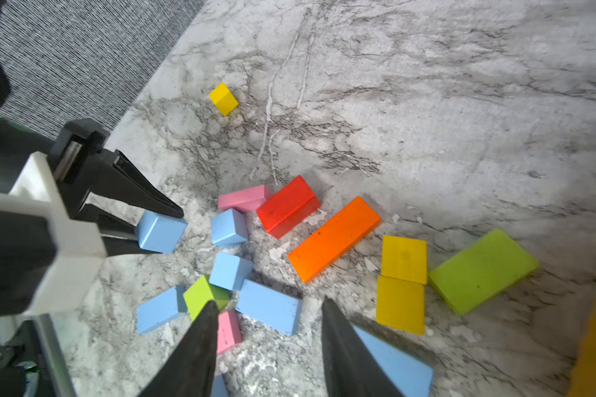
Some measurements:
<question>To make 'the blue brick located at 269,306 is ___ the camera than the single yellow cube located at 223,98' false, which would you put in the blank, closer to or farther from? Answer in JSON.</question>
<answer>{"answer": "farther from"}</answer>
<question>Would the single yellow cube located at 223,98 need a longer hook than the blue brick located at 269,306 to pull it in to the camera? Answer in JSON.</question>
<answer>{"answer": "yes"}</answer>
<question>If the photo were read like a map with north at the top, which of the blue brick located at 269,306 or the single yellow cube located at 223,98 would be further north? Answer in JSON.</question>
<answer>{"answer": "the single yellow cube"}</answer>
